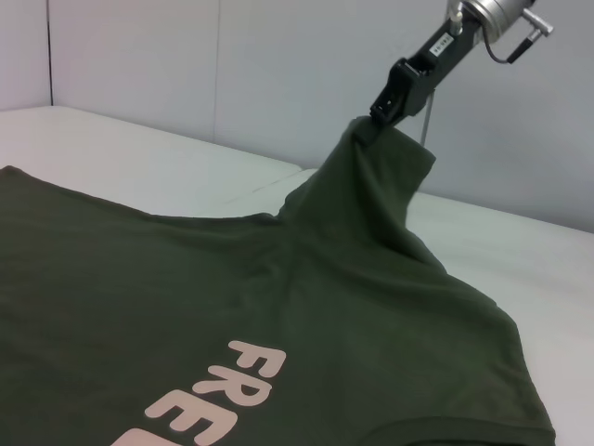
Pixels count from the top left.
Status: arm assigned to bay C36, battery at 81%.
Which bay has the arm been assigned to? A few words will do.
Bay C36
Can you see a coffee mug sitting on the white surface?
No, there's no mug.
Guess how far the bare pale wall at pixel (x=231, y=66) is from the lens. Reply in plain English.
That's 92.1 centimeters.
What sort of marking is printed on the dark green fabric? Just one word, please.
Letters
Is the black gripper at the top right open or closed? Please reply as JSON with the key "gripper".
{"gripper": "closed"}
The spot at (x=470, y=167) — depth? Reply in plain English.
Depth: 80.3 centimeters.
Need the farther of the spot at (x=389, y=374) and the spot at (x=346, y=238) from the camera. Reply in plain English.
The spot at (x=346, y=238) is more distant.
